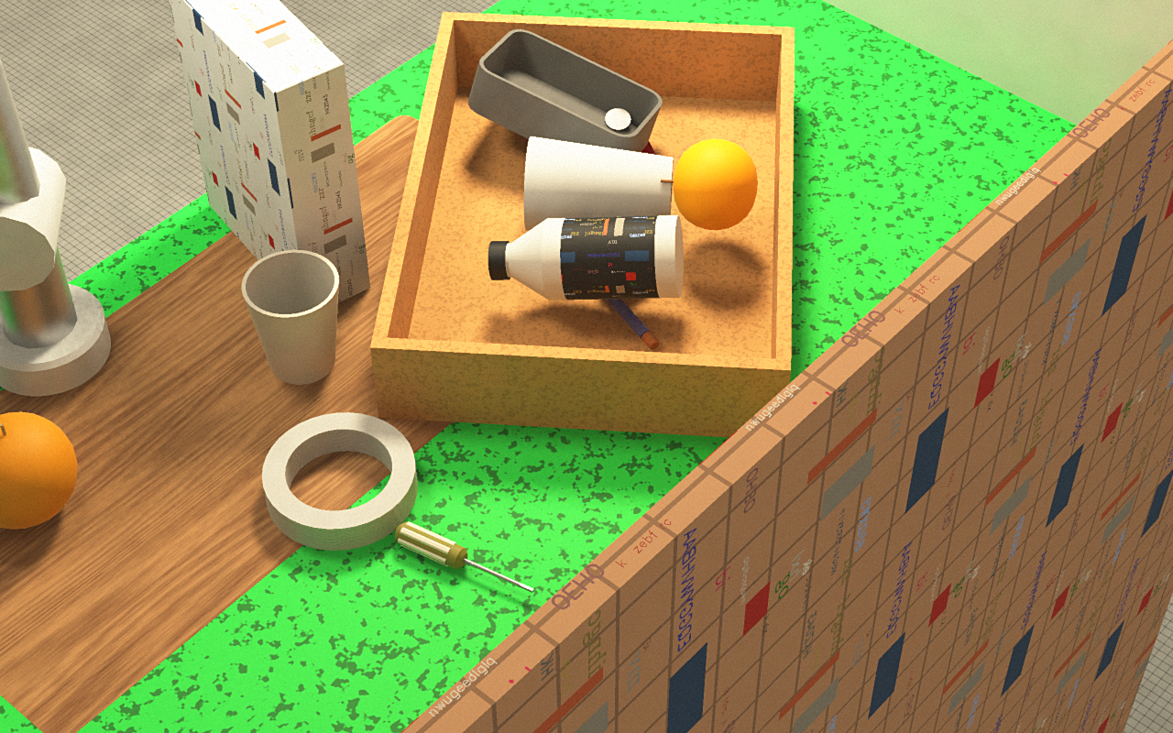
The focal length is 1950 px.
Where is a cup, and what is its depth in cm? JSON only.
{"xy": [593, 182], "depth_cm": 152.7}
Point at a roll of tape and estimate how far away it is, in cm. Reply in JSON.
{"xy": [345, 522], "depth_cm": 135.1}
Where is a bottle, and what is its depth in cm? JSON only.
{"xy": [596, 257], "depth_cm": 145.2}
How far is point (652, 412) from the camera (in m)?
1.422
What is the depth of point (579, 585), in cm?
89.9
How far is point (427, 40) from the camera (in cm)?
315.1
